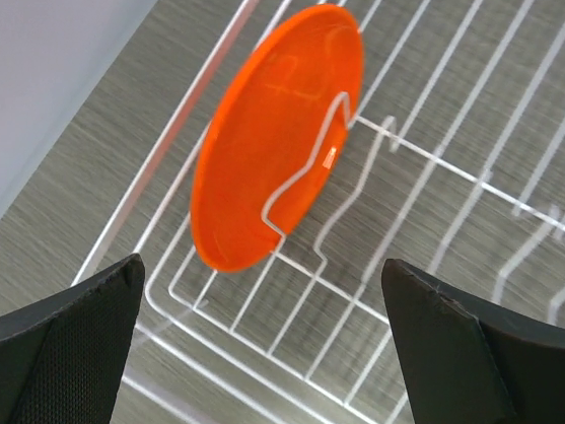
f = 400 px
- Point to the orange plate, then give the depth in mm. Don't guess: give absent if it isn't shown.
- (277, 137), 206mm
- How far is the surface at (38, 358) from the surface at (187, 60), in mm?
- 274mm
- Can you tell if the surface at (194, 406) is more than 700mm away from the camera? Return a boolean.
- false
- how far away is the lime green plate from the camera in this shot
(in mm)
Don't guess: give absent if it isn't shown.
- absent
